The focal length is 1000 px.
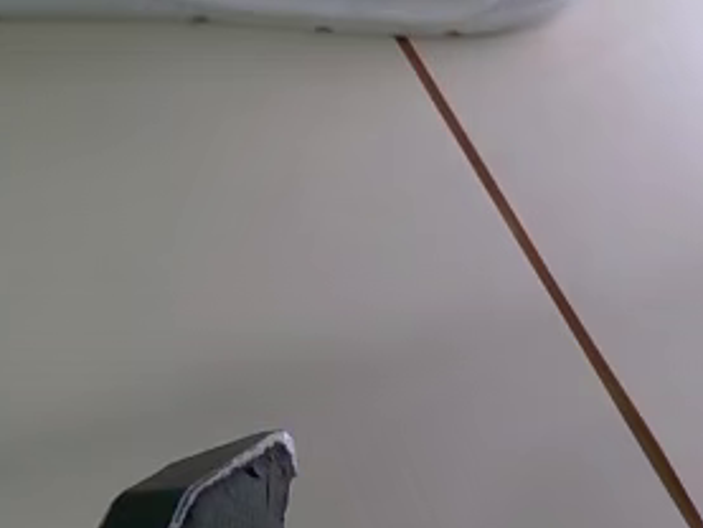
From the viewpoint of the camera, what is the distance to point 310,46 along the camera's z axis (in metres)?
0.267

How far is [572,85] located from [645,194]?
1.64 inches

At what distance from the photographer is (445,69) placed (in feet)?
0.930

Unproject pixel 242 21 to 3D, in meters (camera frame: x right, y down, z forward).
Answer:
(-0.026, -0.060, 0.264)

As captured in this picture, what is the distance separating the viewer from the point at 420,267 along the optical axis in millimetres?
238

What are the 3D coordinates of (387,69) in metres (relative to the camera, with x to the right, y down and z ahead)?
(0.010, -0.051, 0.275)

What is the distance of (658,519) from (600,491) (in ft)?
0.053

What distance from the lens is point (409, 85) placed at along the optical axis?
27.4 centimetres

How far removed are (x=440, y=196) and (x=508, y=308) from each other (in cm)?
3.4

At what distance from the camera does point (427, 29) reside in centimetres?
28.8

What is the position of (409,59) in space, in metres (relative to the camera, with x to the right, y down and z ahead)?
(0.017, -0.055, 0.281)

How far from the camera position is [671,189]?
0.288m

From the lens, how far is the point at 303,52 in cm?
26.5

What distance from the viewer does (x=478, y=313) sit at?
23.7cm

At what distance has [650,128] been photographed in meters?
0.301
